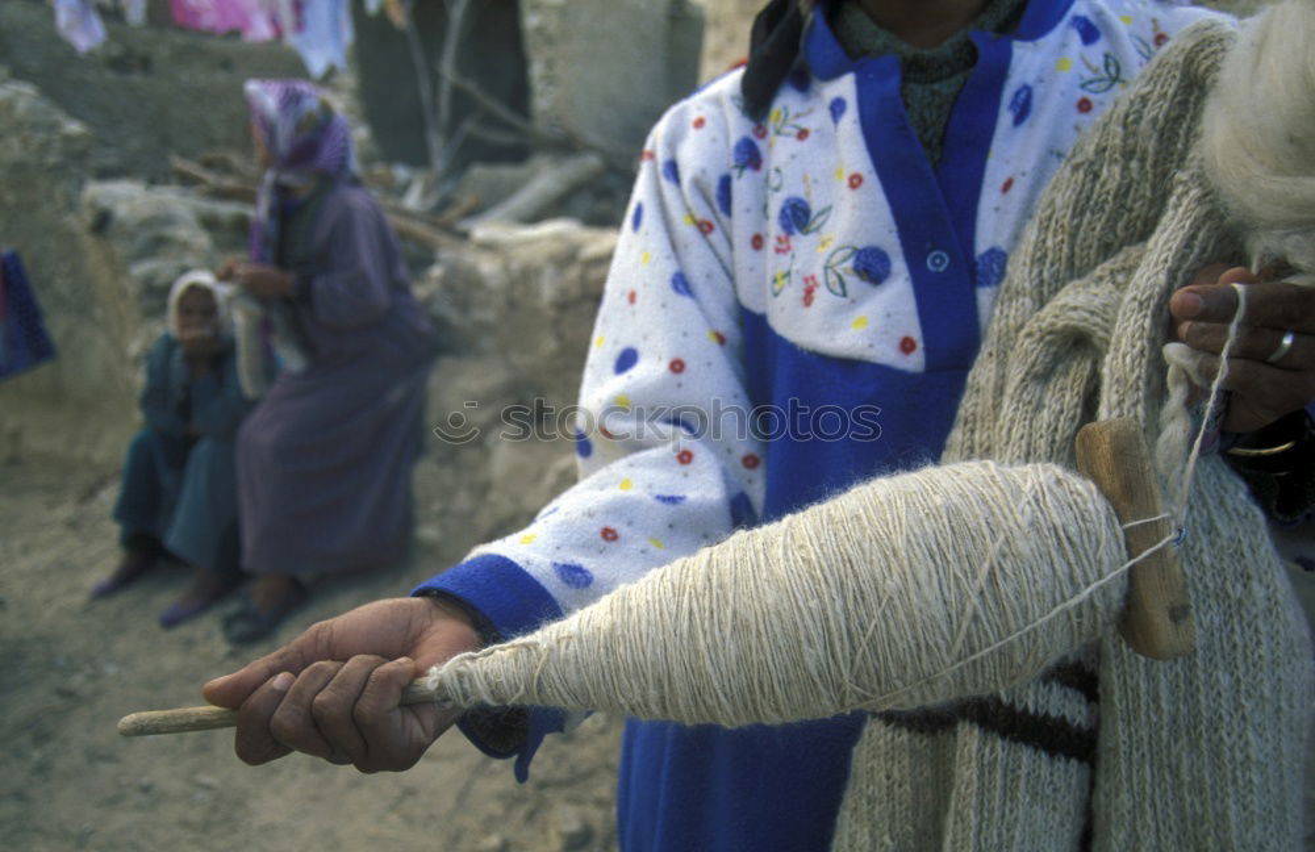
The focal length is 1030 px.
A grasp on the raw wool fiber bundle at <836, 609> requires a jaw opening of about 10 cm.
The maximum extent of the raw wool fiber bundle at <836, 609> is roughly 35 cm.
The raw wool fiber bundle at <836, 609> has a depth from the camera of 52 cm.
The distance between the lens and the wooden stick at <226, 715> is 56 cm.
